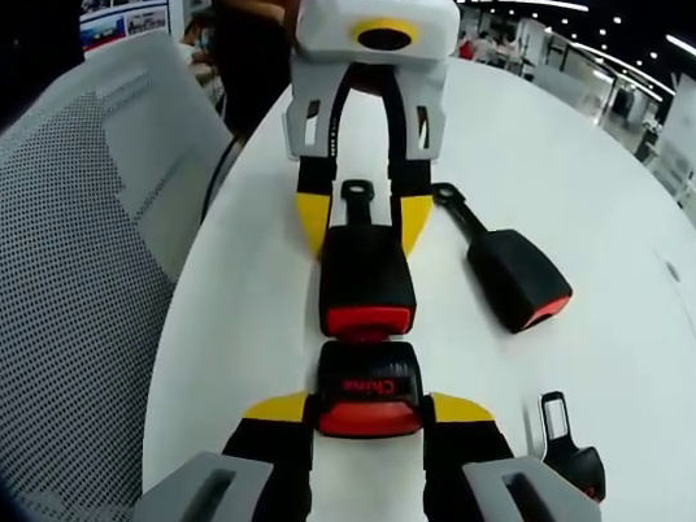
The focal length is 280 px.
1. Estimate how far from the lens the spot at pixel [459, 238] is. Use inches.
I'd say 8.3 in.
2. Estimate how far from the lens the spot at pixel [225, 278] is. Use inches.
I'd say 7.2 in.
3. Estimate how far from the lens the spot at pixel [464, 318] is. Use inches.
I'd say 6.5 in.
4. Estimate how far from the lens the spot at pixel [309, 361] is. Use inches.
I'd say 5.8 in.
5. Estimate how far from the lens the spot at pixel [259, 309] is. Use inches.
I'd say 6.6 in.
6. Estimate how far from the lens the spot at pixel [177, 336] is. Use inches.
I'd say 6.0 in.
